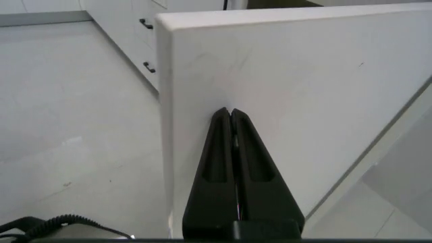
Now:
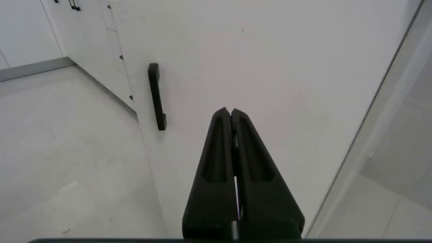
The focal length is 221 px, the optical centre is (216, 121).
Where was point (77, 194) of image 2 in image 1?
[79, 151]
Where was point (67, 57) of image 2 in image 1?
[85, 11]
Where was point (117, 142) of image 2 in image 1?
[124, 107]
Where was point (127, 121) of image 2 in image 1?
[136, 87]
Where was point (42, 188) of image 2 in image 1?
[47, 139]
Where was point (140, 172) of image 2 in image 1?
[143, 140]
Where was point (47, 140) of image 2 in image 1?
[56, 93]
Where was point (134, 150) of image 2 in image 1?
[140, 118]
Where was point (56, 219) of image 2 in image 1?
[57, 171]
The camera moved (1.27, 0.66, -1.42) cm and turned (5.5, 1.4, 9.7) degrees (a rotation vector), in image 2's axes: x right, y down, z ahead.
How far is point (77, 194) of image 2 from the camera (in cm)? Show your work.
Same point in image 1: (79, 151)
Lens distortion: small
Corrected for the turn = (79, 151) rotated by (-5.5, -1.4, -9.7) degrees = (77, 198)
Disparity in y = 198 - 194 = 4 px, too small to triangulate
Depth by eye ≈ 90.9 cm
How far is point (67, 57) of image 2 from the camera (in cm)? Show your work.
Same point in image 1: (85, 11)
Lens distortion: small
Corrected for the turn = (85, 11) rotated by (-5.5, -1.4, -9.7) degrees = (68, 58)
Disparity in x = 68 - 67 = 1 px, too small to triangulate
Depth by eye ≈ 200.0 cm
